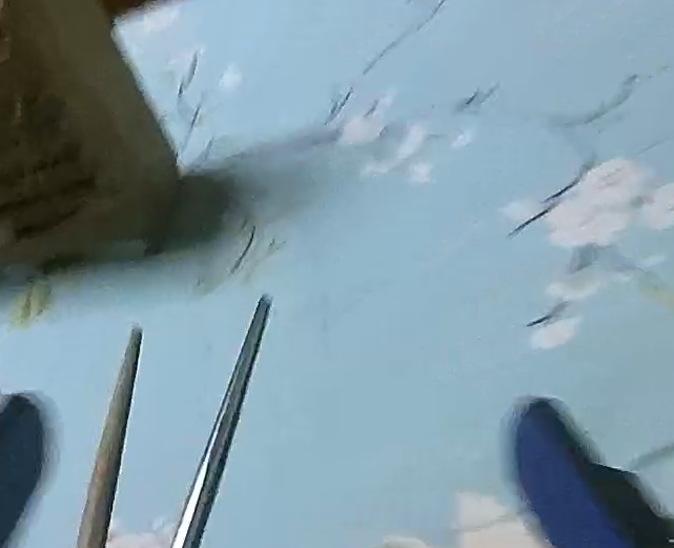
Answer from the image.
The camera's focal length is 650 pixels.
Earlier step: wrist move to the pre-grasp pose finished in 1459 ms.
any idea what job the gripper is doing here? It looks like it's handling or approaching the two thin, tapered sticks between its fingers, but the exact task isn't clear.
depth check: pixel (52, 69) vs pixel (5, 352), which is farther pixel (5, 352)
How far from the camera would you say pixel (601, 409) is (mm)? 174
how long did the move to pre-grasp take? 1459 ms
Does pixel (47, 147) lie beyond 110 mm of the camera? Yes or no? yes
Which sits in front relative to the camera, the spot at (21, 145) or pixel (478, 429)? pixel (478, 429)
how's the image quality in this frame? Soft and a bit blurry
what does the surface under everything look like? It's a light blue surface with a pattern of pale pink blossoms and dark branches.
